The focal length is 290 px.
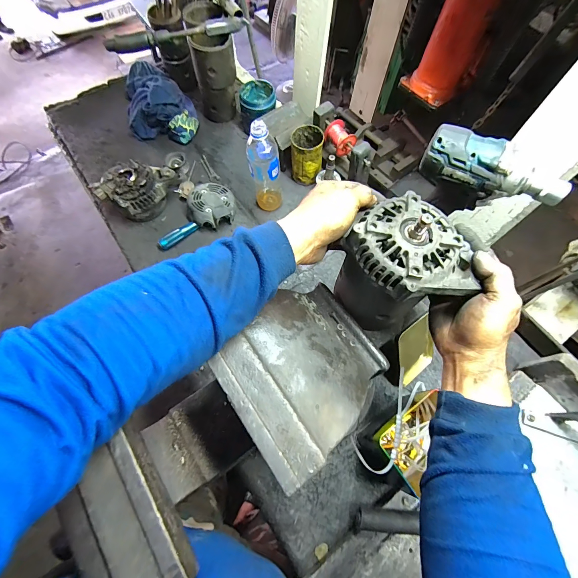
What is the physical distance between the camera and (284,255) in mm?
293

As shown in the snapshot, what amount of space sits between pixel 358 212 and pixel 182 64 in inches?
31.56

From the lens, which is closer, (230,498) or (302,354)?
(302,354)

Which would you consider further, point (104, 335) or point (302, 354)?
point (302, 354)

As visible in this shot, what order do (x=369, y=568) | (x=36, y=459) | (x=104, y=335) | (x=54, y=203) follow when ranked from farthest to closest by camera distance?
(x=54, y=203) → (x=369, y=568) → (x=104, y=335) → (x=36, y=459)

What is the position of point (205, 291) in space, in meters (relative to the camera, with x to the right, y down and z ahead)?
(-0.072, 0.002, 0.253)

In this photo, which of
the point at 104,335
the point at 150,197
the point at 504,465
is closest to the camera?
the point at 104,335

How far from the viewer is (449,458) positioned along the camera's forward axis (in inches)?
10.75

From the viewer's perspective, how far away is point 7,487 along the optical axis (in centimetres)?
15.4

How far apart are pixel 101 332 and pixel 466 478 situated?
323 mm

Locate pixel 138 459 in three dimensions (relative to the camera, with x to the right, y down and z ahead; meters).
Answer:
(-0.135, 0.152, 0.263)

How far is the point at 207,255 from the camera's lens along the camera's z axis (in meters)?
0.274

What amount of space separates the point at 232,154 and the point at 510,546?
2.794 feet

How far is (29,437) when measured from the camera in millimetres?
172

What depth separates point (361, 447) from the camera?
0.508m

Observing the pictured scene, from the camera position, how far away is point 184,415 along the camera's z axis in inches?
15.04

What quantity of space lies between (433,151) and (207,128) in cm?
67.8

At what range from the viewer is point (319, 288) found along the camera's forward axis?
0.429 m

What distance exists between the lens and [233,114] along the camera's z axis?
0.823 metres

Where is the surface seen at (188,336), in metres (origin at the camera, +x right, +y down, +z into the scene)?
(-0.084, 0.040, 0.246)

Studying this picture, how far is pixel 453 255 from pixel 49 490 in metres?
0.380

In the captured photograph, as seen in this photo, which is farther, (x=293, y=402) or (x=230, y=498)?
(x=230, y=498)

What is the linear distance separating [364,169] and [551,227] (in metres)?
1.580
